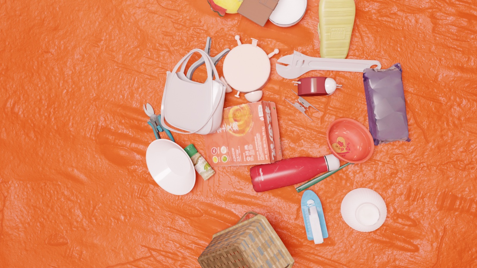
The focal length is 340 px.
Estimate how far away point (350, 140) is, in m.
0.874
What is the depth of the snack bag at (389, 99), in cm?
88.7
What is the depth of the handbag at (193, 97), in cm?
92.8
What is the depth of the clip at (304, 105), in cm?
93.1
